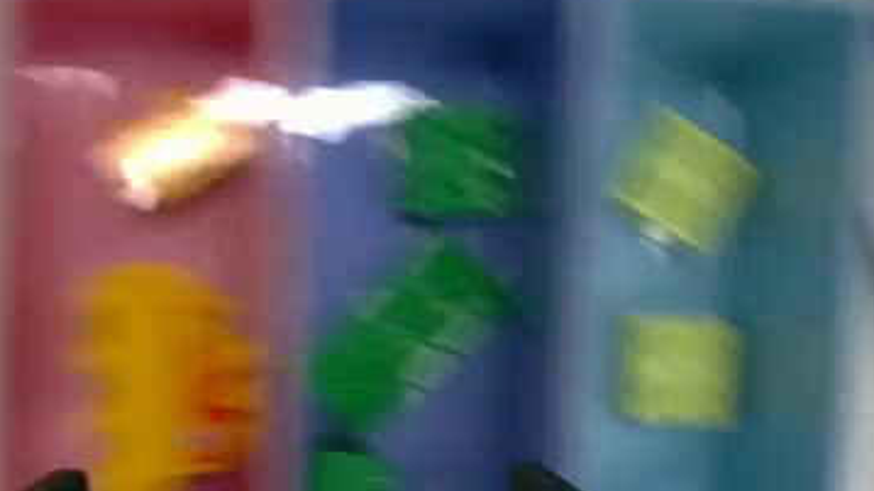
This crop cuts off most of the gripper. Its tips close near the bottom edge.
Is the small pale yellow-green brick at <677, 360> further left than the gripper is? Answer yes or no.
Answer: no
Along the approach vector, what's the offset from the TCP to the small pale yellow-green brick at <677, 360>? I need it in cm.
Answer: 12.0 cm along the approach axis.
